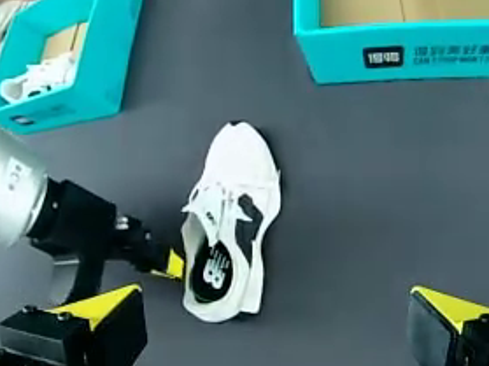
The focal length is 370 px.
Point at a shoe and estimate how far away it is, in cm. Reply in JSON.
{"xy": [233, 205], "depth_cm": 48.6}
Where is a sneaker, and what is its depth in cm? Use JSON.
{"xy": [53, 74], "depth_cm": 66.4}
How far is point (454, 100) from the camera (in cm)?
50.5
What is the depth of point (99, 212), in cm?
32.7
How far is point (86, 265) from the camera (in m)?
0.300
